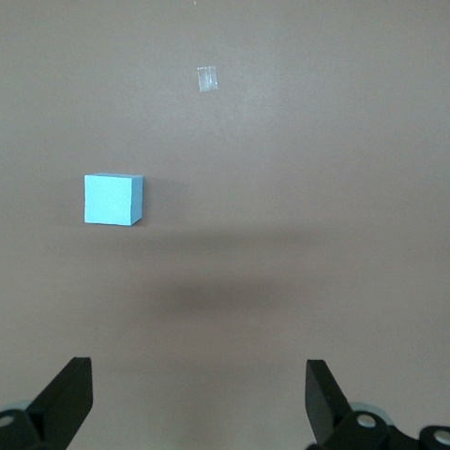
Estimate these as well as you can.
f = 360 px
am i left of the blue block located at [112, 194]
no
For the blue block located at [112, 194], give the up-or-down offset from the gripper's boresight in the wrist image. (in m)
0.080 m up
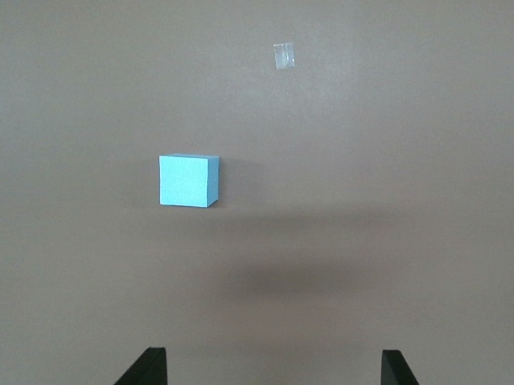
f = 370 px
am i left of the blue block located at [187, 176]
no
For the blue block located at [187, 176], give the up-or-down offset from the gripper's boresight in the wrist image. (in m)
0.089 m up
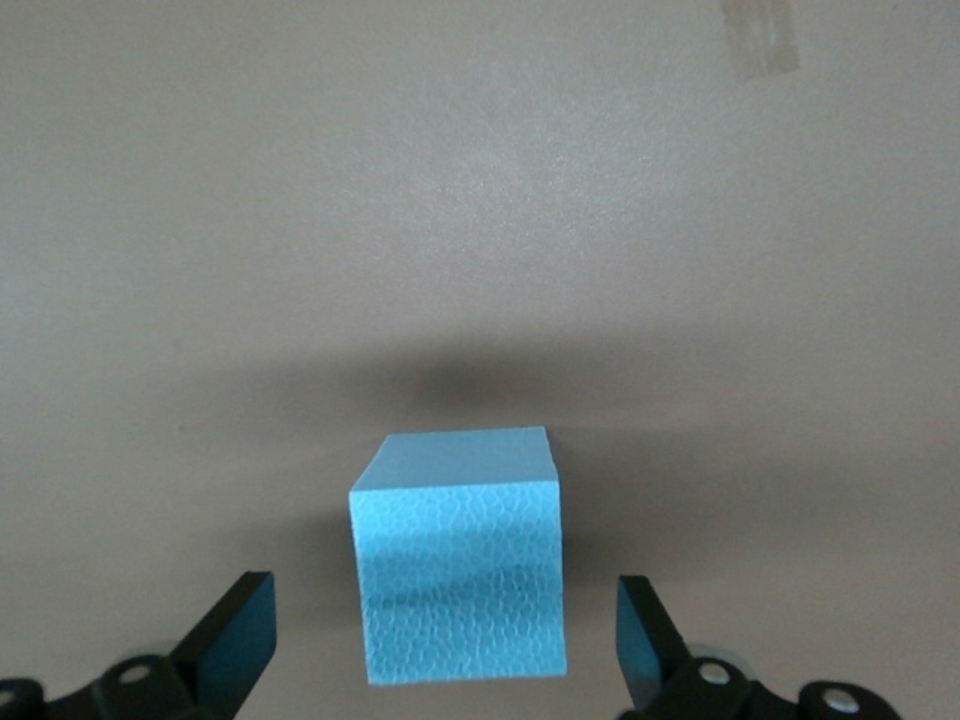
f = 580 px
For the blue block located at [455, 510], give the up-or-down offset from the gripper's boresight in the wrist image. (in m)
0.026 m up
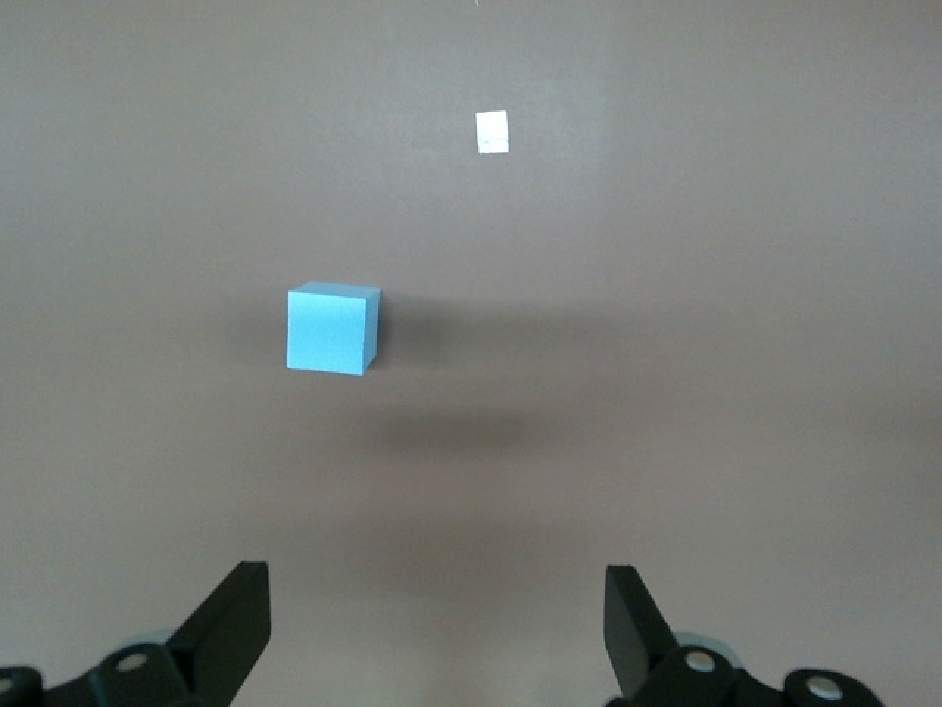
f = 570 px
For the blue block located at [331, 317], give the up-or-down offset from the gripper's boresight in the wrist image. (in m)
0.070 m up
